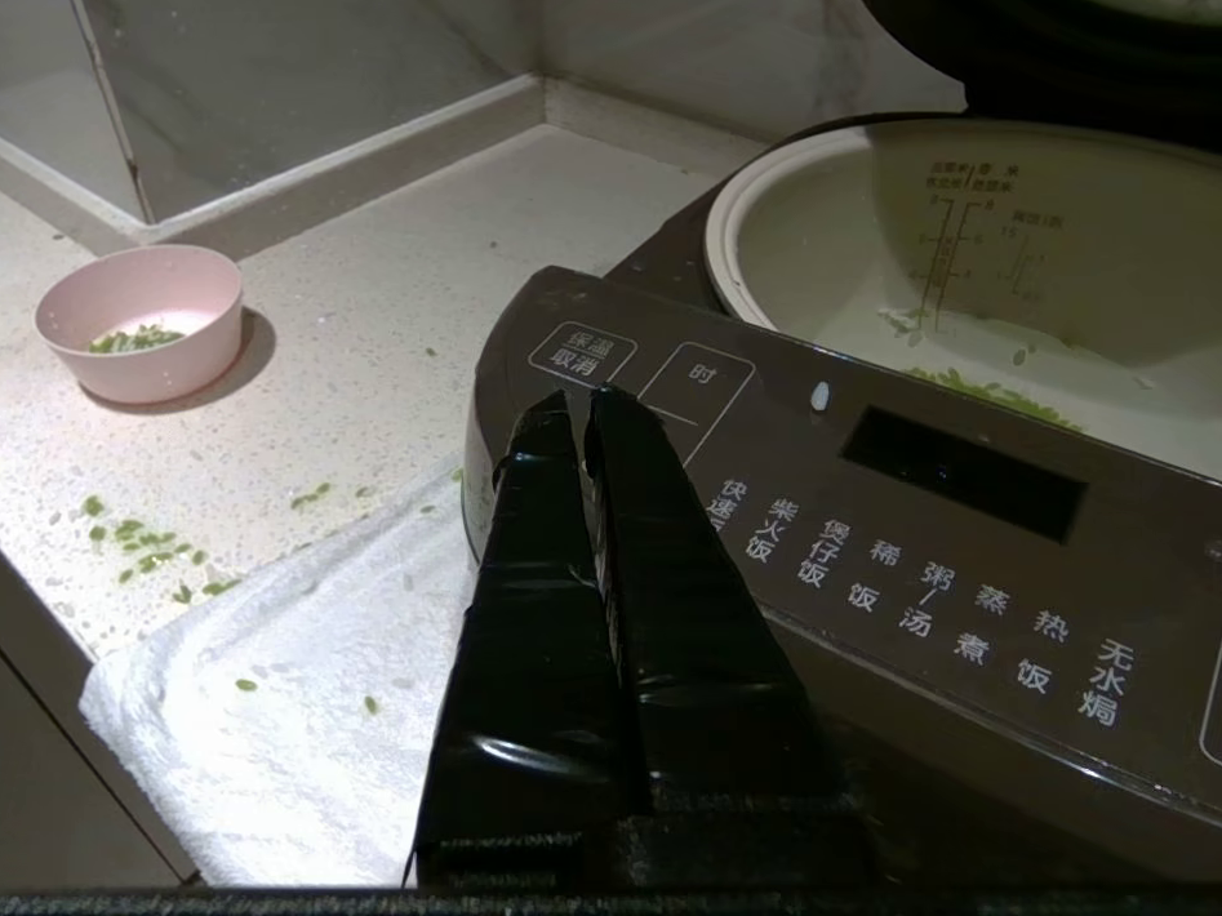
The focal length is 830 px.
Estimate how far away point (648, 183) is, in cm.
70.5
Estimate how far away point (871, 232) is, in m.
0.38
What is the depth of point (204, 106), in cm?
55.7
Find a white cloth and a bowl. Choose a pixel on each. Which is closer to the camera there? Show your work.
White cloth: pixel (279, 772), depth ~ 32.1 cm
Bowl: pixel (164, 288), depth ~ 54.6 cm
Comparison: 32.1 < 54.6
Answer: white cloth
